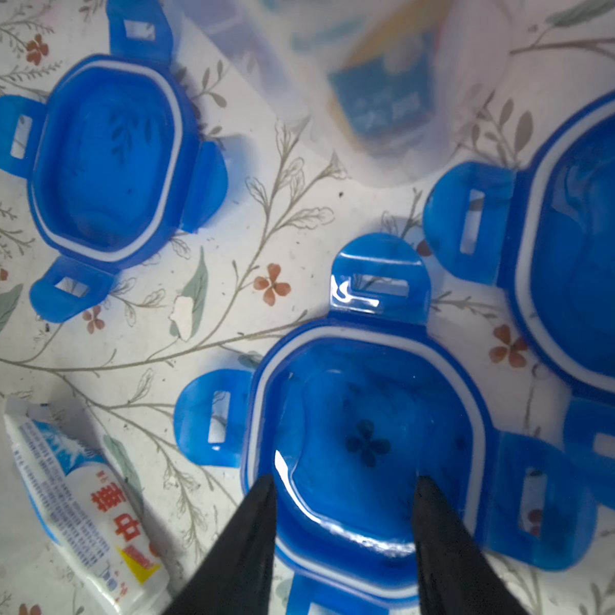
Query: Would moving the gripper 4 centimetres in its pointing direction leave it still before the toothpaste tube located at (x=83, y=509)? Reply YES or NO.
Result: NO
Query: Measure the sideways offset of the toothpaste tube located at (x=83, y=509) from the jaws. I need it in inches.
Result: Left: 4.0 inches
